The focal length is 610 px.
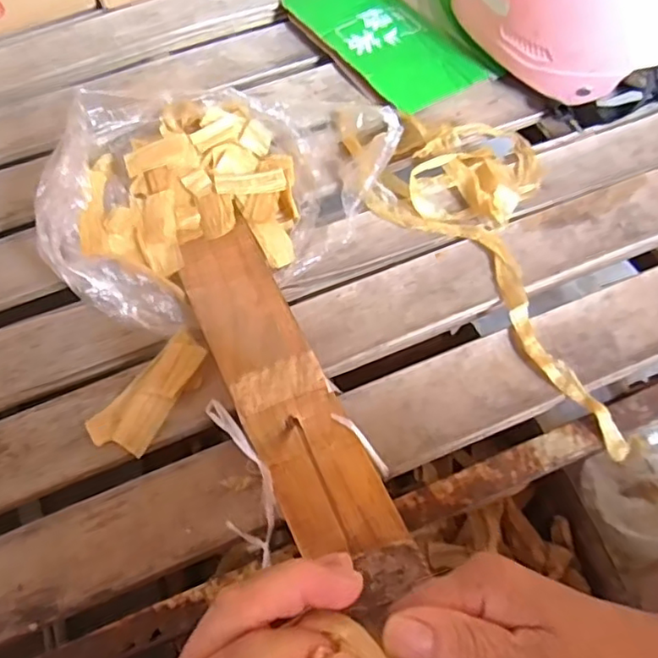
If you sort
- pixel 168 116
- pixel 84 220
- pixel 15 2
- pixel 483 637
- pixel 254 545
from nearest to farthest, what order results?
pixel 483 637, pixel 254 545, pixel 84 220, pixel 168 116, pixel 15 2

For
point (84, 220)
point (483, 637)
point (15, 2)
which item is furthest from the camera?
point (15, 2)

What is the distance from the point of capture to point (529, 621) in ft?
0.775

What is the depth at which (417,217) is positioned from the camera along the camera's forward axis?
18.30 inches

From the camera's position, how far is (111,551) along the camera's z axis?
0.359 metres

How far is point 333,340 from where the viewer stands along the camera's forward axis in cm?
41.9

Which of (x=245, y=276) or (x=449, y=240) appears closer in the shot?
(x=245, y=276)

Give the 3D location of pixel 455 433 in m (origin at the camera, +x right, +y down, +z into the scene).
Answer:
(0.078, 0.065, 0.395)

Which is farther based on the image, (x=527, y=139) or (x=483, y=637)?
(x=527, y=139)

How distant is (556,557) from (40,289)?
1.452ft

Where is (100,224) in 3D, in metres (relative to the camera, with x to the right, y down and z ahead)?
(-0.160, -0.073, 0.406)

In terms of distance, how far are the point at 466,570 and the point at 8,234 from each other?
1.351 feet

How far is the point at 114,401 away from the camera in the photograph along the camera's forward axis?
0.391 meters

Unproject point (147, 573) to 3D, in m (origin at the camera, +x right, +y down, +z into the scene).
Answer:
(-0.106, 0.141, 0.351)

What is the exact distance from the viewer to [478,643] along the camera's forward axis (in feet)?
0.751

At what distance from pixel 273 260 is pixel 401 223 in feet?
0.349

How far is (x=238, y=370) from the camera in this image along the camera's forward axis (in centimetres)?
38.3

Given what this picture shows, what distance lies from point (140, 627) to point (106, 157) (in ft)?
1.084

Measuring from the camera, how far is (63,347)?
16.23 inches

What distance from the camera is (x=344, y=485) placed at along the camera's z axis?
1.164 feet

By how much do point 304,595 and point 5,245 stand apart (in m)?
0.374

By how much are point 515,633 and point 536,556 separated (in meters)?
0.281

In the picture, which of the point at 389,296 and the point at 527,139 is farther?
the point at 527,139
